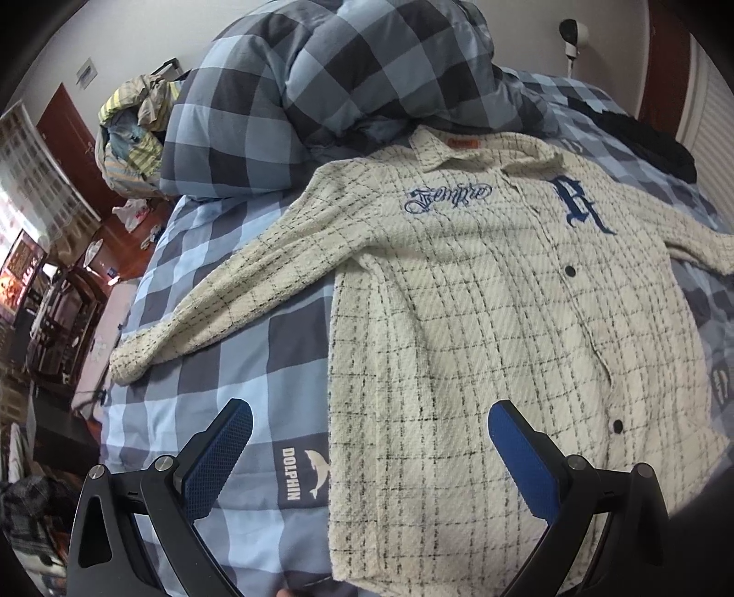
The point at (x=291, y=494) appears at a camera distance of 23 centimetres.
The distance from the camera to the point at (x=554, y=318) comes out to 26 centimetres.
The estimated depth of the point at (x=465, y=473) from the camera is 21 centimetres.
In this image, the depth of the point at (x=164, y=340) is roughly 30 centimetres.
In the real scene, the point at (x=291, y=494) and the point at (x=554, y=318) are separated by 32 centimetres, point to point.
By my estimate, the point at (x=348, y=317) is 30 centimetres from the camera.
